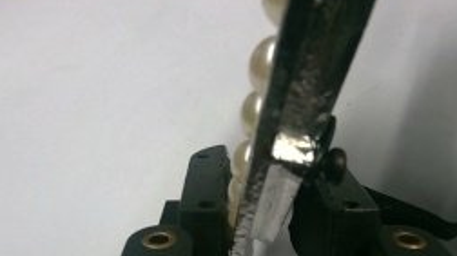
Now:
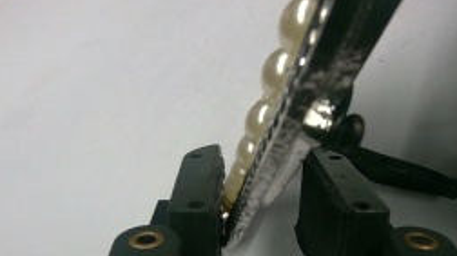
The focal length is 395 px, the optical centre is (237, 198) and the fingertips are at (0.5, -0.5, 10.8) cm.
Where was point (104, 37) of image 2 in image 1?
[82, 62]
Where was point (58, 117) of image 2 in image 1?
[30, 139]
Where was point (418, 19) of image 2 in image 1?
[383, 67]
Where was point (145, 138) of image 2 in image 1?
[117, 167]
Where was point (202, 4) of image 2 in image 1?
[181, 38]
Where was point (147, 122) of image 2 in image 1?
[120, 151]
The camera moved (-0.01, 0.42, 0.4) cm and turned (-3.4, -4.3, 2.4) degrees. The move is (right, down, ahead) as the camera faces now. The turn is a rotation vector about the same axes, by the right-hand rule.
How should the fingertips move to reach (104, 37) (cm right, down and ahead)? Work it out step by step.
Match in image 1: (82, 62)
Lens distortion: small
With the camera's turn undone = (82, 62) rotated by (3.4, 4.3, -2.4) degrees = (106, 45)
Disparity in y = 45 − 37 = 8 px, too small to triangulate
Estimated depth ≈ 24.5 cm
Right of the camera = (x − centre x) × depth / focal length = (104 − 237) × 24.5 / 395 = -8.2 cm
Down from the camera = (y − centre y) × depth / focal length = (37 − 198) × 24.5 / 395 = -10.0 cm
Offset = (right, down, depth) − fingertips = (-8.2, -10.0, 24.5) − (0.5, -0.5, 10.8) = (-8.7, -9.5, 13.7) cm
Between the fingers? no
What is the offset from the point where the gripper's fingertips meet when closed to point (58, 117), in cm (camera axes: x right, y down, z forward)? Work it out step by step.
Match in image 1: (30, 139)
Lens distortion: small
With the camera's turn undone = (30, 139) rotated by (3.4, 4.3, -2.4) degrees = (62, 125)
Disparity in y = 125 − 117 = 8 px, too small to triangulate
Estimated depth ≈ 20.6 cm
Right of the camera = (x − centre x) × depth / focal length = (58 − 237) × 20.6 / 395 = -9.3 cm
Down from the camera = (y − centre y) × depth / focal length = (117 − 198) × 20.6 / 395 = -4.2 cm
Offset = (right, down, depth) − fingertips = (-9.3, -4.2, 20.6) − (0.5, -0.5, 10.8) = (-9.8, -3.7, 9.8) cm
Between the fingers? no
